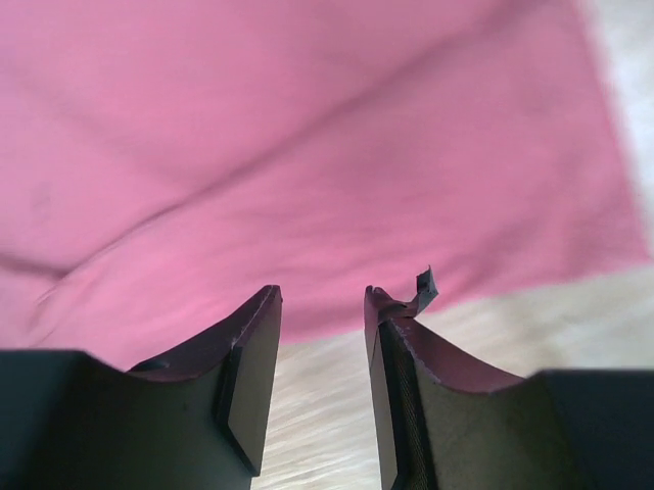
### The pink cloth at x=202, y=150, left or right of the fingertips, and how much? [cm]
left: 8.0cm

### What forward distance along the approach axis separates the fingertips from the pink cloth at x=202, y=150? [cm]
13.2cm

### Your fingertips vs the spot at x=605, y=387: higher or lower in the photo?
higher

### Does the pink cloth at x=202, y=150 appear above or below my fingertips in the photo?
above

